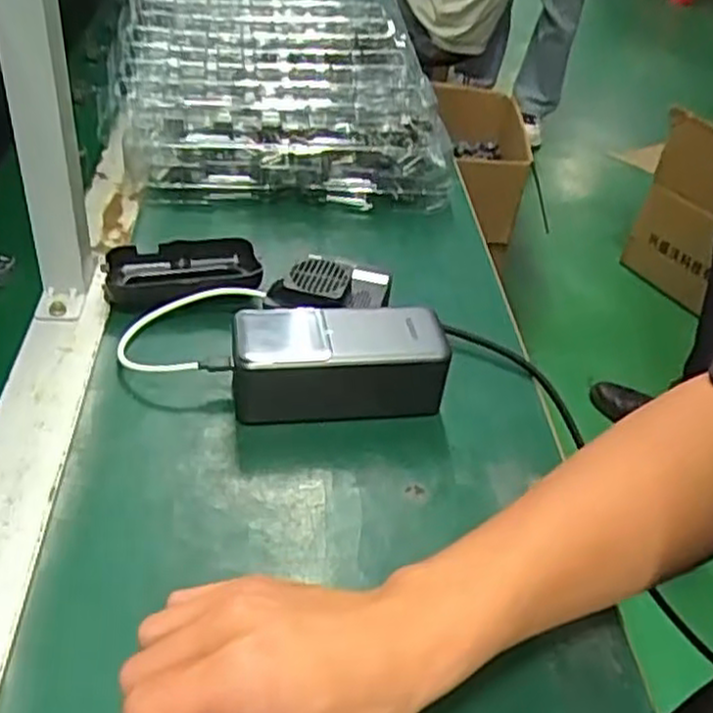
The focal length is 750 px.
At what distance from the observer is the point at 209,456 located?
0.436 meters

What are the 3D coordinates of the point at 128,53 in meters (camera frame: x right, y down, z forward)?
(-0.201, -0.268, 0.661)

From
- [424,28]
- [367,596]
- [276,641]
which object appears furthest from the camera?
[424,28]

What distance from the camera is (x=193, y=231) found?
650mm

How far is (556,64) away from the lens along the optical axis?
256.1cm

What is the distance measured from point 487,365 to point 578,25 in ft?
8.116

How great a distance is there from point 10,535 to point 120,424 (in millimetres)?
94

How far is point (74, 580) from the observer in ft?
1.207

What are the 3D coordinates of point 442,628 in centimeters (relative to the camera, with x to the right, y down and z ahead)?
(3.5, 11.0, 30.7)

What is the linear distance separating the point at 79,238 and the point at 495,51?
2.441 m

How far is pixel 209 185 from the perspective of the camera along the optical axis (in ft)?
2.081

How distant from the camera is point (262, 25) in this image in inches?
30.30

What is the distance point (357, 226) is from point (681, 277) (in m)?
1.451

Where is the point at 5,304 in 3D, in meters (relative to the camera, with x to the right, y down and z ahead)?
(-0.257, -0.038, 0.543)

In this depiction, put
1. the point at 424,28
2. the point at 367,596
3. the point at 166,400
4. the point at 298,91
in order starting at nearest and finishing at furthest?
1. the point at 367,596
2. the point at 166,400
3. the point at 298,91
4. the point at 424,28

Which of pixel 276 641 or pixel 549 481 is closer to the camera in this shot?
pixel 276 641

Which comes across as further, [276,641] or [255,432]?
[255,432]

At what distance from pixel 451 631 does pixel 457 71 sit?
241.4cm

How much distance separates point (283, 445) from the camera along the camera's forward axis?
0.451 meters

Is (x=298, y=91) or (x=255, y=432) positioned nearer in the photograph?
(x=255, y=432)

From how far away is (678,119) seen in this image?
1.760m

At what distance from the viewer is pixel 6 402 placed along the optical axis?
1.457ft

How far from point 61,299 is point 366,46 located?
403 mm
